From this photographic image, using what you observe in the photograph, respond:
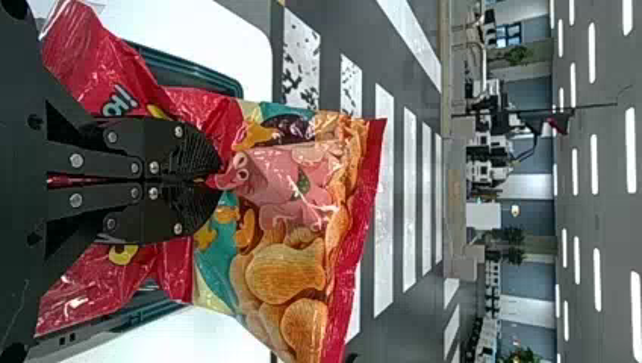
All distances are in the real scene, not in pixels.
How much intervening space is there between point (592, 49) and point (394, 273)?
7.11 metres

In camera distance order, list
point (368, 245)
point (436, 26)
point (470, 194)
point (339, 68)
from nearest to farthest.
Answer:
point (339, 68) < point (368, 245) < point (436, 26) < point (470, 194)

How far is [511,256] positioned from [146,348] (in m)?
15.51

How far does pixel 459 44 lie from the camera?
20.639ft

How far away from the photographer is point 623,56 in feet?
16.98

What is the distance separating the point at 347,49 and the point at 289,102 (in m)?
0.99

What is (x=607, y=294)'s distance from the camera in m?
6.08

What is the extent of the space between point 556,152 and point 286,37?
13782 mm

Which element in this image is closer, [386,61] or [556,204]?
[386,61]

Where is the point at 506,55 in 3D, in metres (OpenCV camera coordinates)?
(7.479, -5.053, 13.151)

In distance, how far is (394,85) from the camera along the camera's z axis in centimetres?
367.3

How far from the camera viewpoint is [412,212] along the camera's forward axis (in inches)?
168.10

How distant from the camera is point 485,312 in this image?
13.08 metres

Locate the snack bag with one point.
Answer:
[283, 276]

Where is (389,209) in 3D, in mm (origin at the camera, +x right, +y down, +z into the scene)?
(728, 313, 3486)

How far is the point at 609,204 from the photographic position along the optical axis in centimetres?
590.3

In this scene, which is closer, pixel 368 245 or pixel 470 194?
pixel 368 245

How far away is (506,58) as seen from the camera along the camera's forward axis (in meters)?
13.22
